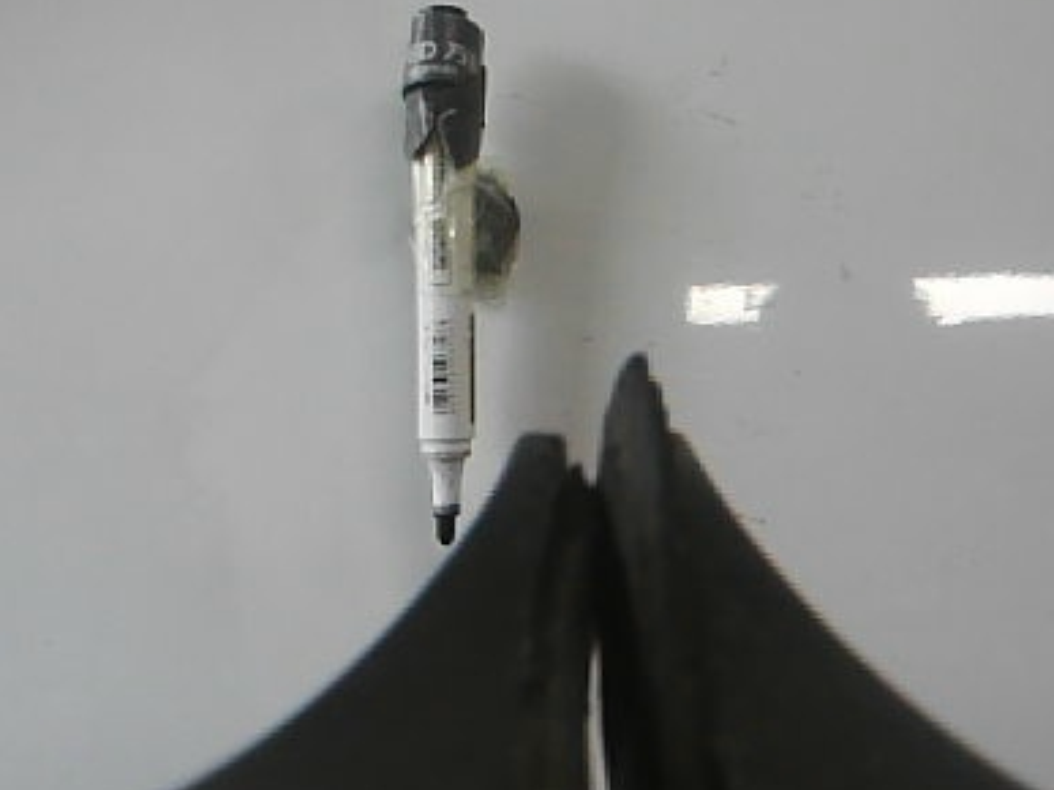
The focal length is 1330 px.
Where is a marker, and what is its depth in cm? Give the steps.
Location: (445, 58)
Opposite edges: (443, 6), (443, 543)
Size in the image = 543 - 6 = 537 px
Physical size ≈ 14.0 cm
Depth = focal length * physical size / size in the image = 1330 * 14.0 / 537 = 34.7 cm
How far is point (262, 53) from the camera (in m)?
0.378
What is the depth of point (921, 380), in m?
0.363
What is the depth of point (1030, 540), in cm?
35.6
